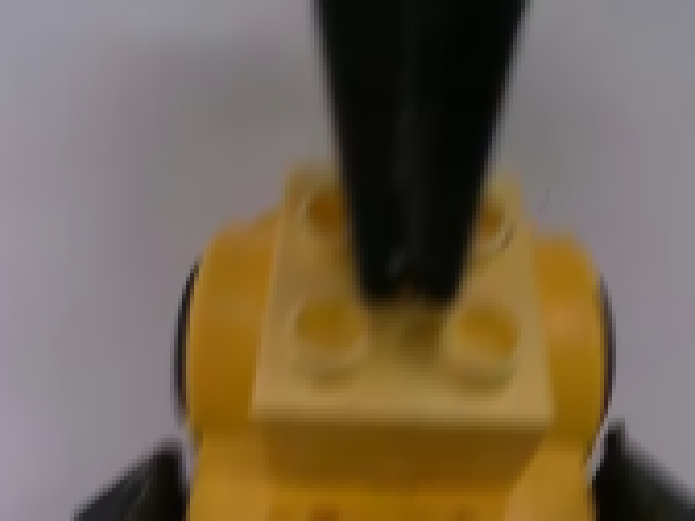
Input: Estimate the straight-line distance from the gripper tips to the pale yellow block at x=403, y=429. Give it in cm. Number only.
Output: 3.1
